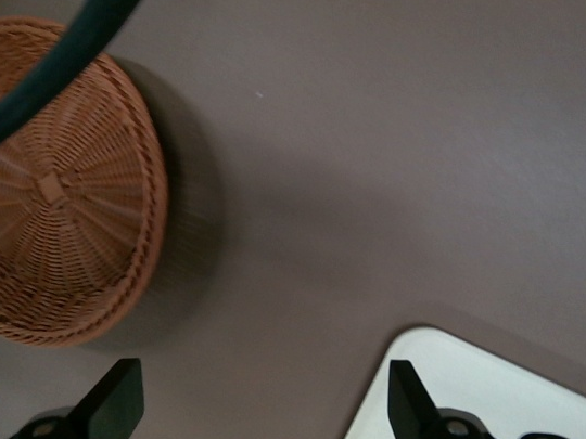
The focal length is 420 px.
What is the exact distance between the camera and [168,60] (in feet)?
1.26

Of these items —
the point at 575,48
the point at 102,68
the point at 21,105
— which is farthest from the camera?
the point at 102,68

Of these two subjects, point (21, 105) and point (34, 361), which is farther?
point (34, 361)

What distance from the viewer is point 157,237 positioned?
0.34m

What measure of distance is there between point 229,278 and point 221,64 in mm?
192

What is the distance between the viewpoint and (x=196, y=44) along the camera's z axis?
14.84 inches

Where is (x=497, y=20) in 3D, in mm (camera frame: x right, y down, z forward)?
(153, -149, 313)

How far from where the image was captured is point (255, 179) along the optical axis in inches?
14.81

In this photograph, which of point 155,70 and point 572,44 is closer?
point 572,44

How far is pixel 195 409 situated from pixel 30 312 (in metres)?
0.19

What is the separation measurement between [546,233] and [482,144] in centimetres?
8.4

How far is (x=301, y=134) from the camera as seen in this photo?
36.1cm

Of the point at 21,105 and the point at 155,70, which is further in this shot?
the point at 155,70

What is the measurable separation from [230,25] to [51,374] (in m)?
0.41

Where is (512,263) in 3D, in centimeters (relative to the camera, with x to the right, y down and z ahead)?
(17.4, 3.5, 32.8)

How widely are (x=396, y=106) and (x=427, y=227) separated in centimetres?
10.0

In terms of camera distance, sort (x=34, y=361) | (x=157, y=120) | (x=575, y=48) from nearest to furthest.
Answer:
(x=575, y=48), (x=157, y=120), (x=34, y=361)

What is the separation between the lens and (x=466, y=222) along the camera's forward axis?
33.4 centimetres

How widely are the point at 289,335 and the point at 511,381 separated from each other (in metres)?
0.19

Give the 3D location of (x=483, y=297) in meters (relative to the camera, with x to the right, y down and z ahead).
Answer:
(0.155, 0.063, 0.336)

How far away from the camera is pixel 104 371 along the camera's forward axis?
17.52 inches

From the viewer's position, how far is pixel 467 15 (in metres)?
0.32

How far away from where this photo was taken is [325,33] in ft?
1.14
